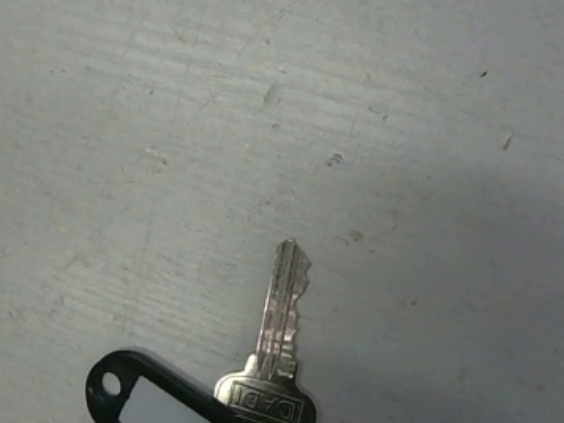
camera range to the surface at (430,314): 5 in.
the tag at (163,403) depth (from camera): 6 in.
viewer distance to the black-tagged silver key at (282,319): 6 in.
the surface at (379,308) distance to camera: 5 in.
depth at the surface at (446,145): 5 in.
